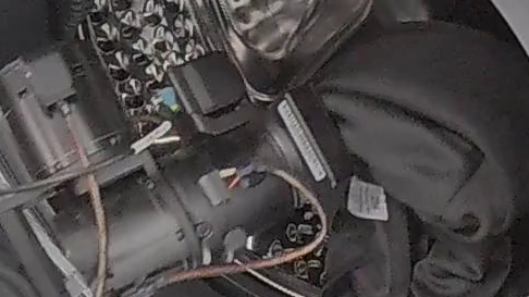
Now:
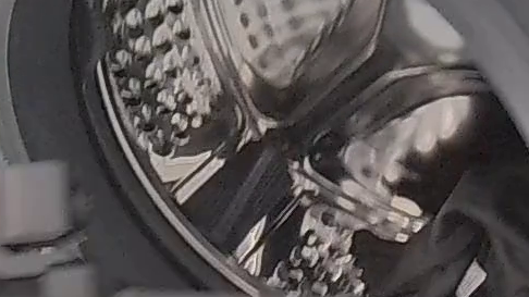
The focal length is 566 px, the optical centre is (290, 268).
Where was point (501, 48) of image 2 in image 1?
out of view
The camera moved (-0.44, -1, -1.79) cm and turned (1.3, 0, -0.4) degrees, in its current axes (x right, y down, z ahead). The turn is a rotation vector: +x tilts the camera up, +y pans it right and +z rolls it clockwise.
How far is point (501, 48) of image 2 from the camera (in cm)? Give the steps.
Same point in image 1: out of view, so can't triangulate
Estimated depth ≈ 12.9 cm
